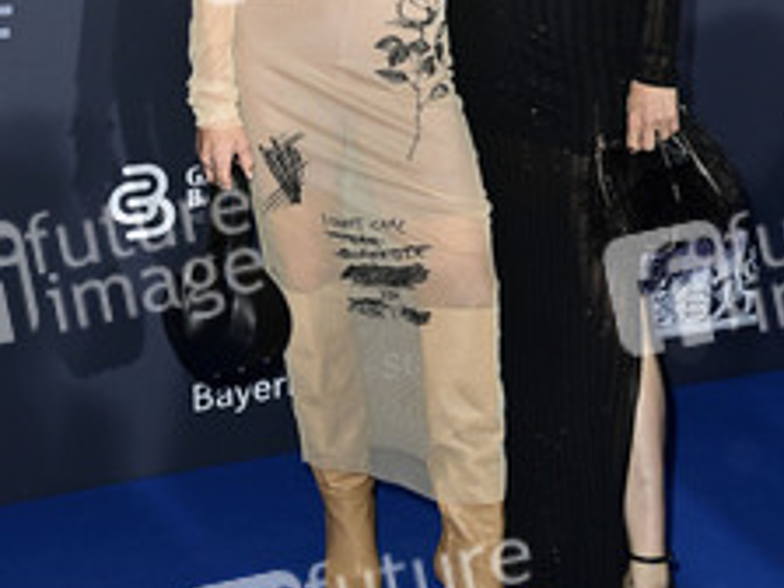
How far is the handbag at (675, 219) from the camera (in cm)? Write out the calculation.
Endpoints: (684, 114), (721, 331)
True size ≈ 32.2 cm
Size in pixels = √((721 - 684)² + (331 - 114)²) = 220 px
Focal length ≈ 1560 px
Depth = focal length · true size / size in pixels = 1560 · 32.2 / 220 = 228.3 cm
